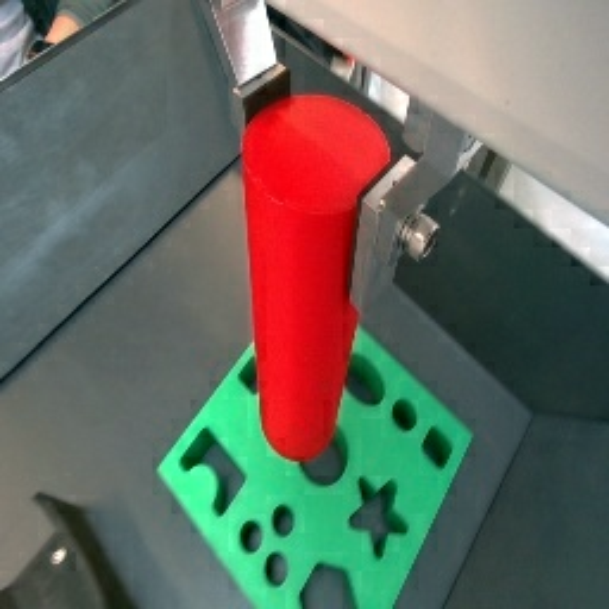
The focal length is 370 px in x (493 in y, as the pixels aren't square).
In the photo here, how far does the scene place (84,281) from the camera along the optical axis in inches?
19.44

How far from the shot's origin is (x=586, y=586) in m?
0.31

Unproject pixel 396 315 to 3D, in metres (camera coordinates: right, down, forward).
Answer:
(0.130, 0.011, 0.492)

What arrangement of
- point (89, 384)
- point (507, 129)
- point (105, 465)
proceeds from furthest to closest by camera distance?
point (89, 384) → point (105, 465) → point (507, 129)

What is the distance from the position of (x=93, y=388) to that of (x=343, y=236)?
0.44m

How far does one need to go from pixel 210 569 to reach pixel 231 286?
0.26 m

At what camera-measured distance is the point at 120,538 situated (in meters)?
0.39

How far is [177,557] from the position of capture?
0.39m

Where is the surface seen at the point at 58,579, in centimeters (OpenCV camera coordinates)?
(-24.3, 21.0, 37.3)

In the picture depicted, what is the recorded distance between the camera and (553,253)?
0.36 metres

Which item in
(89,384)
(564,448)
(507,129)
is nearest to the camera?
(507,129)

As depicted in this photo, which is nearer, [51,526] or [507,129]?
[507,129]

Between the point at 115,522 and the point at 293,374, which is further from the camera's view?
the point at 115,522

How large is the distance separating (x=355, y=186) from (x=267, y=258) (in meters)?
0.04

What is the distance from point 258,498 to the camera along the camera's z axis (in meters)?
0.36

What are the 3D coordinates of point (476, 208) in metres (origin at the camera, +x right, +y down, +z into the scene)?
(0.190, -0.077, 0.392)

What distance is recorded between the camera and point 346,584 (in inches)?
14.50

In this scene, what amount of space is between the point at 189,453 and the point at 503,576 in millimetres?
320

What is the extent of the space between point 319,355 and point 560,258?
315 mm

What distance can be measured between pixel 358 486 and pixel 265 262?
1.007 ft

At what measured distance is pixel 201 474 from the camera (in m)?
0.37

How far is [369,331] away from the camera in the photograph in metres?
0.48

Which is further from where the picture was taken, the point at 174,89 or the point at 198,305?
the point at 174,89
